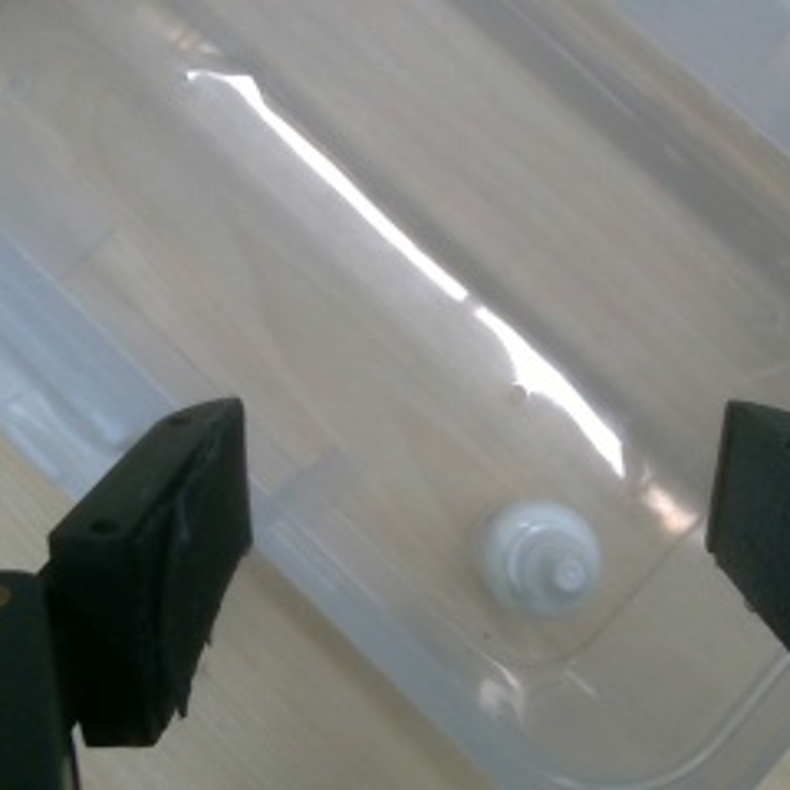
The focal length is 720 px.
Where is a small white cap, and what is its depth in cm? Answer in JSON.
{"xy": [544, 564], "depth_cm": 23.4}
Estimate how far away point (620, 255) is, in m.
0.248
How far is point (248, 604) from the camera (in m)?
0.233
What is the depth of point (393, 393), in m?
0.242
